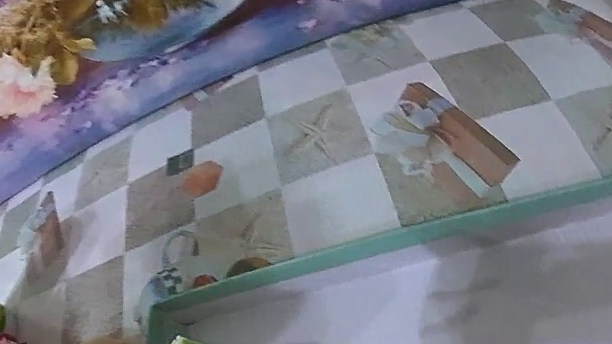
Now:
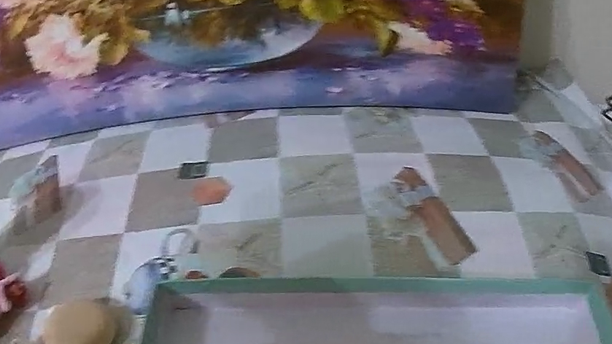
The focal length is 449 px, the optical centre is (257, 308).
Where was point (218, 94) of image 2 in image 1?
[187, 72]
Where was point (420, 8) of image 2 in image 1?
out of view
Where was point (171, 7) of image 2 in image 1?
[100, 5]
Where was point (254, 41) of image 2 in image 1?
[200, 4]
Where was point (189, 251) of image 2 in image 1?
[191, 255]
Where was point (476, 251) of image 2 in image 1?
[519, 161]
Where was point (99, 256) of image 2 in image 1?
[106, 286]
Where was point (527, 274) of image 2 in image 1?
[588, 174]
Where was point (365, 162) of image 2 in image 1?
[362, 93]
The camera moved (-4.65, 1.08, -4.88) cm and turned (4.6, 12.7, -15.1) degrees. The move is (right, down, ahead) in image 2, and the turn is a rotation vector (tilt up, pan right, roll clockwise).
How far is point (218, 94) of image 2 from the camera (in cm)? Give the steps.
Match in image 1: (187, 72)
Lens distortion: too large to triangulate
Depth: about 38.9 cm
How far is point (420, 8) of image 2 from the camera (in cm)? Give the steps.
Match in image 1: out of view, so can't triangulate
Depth: about 31.1 cm
